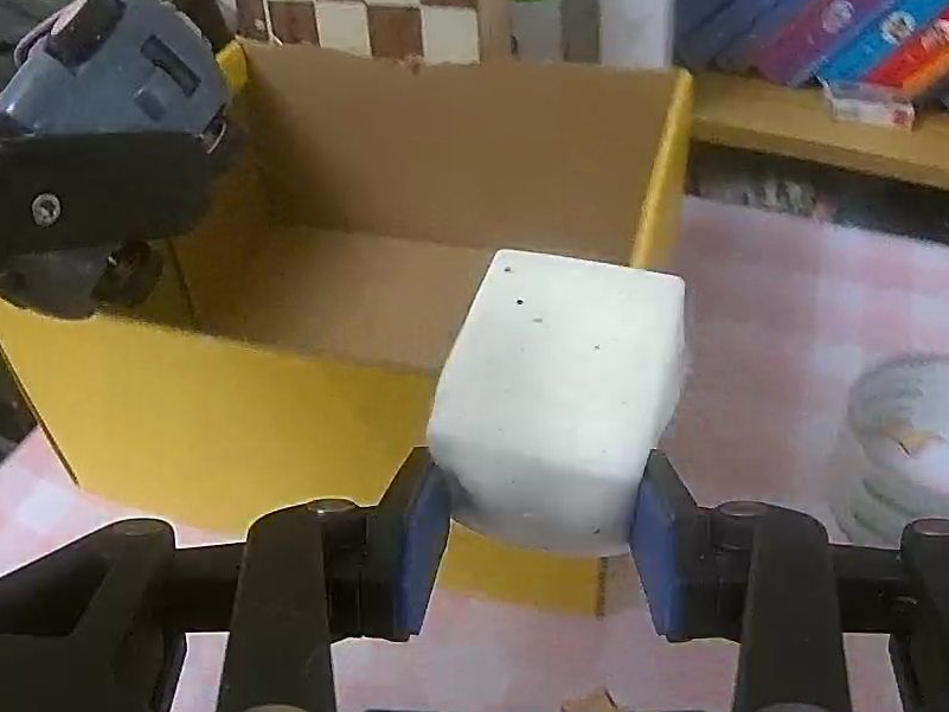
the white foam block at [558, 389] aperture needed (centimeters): 4
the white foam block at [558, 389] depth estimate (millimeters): 140
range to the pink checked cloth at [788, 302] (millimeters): 452
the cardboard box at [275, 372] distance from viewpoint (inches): 10
